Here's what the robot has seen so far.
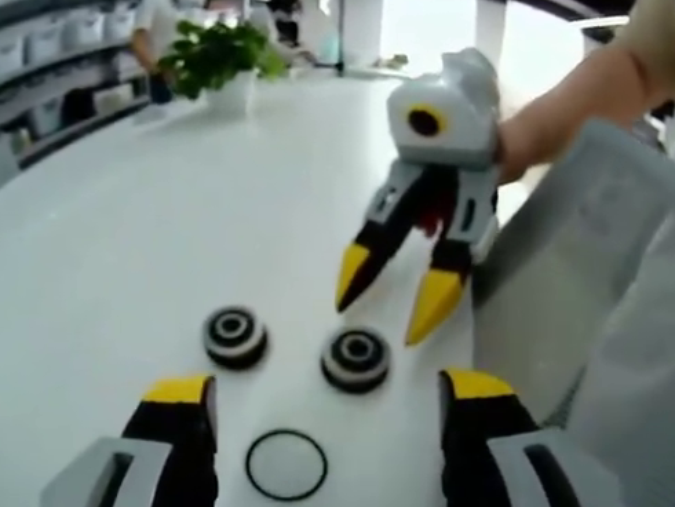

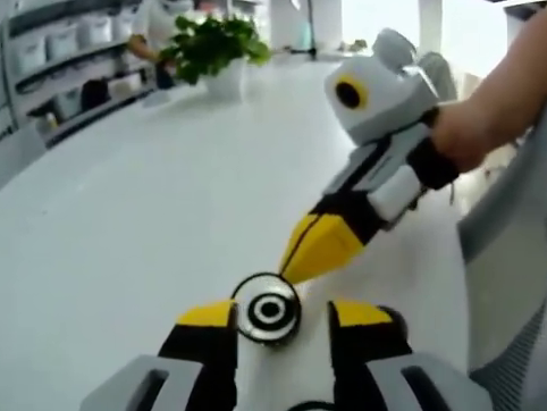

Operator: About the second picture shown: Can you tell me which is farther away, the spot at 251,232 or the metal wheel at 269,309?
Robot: the spot at 251,232
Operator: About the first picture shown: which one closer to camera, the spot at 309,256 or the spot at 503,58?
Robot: the spot at 309,256
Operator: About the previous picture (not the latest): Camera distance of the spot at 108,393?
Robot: 13.8 centimeters
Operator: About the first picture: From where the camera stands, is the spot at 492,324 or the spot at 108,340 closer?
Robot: the spot at 108,340
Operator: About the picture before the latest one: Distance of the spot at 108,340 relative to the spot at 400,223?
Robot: 24.8 centimeters
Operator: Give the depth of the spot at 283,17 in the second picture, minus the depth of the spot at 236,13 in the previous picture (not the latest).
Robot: 137.4 centimeters
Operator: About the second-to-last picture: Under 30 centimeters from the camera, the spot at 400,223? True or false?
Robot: true
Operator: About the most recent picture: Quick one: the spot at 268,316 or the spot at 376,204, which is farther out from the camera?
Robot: the spot at 268,316
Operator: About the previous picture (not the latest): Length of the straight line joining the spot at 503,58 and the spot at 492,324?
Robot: 546.6 centimeters
